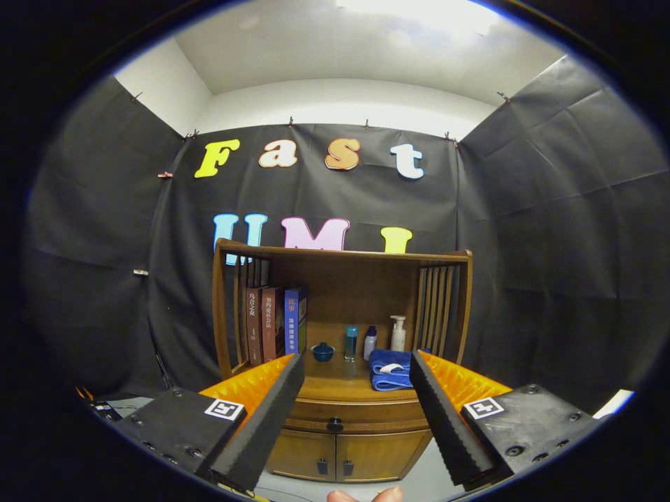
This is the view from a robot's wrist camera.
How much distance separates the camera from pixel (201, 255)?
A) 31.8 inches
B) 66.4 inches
A
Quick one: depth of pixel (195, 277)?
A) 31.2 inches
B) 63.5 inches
A
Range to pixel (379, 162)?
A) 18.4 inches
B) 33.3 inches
B
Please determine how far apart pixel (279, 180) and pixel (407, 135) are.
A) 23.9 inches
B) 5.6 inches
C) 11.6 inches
A
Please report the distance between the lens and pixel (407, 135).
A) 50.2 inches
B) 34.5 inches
B
